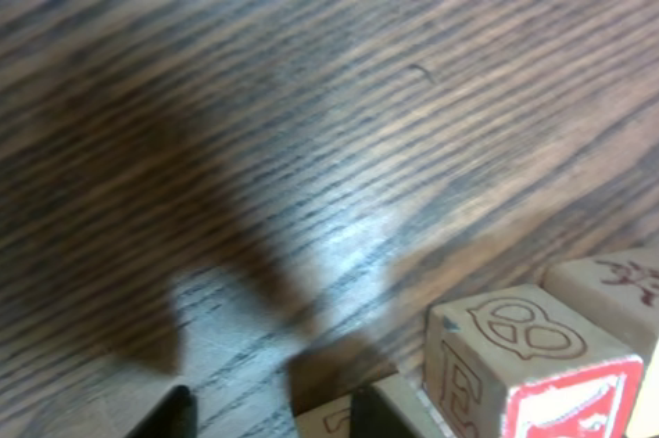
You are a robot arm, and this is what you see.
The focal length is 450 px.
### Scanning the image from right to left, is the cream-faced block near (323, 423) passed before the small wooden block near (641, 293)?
no

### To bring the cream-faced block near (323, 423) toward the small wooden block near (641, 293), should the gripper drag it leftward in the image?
no

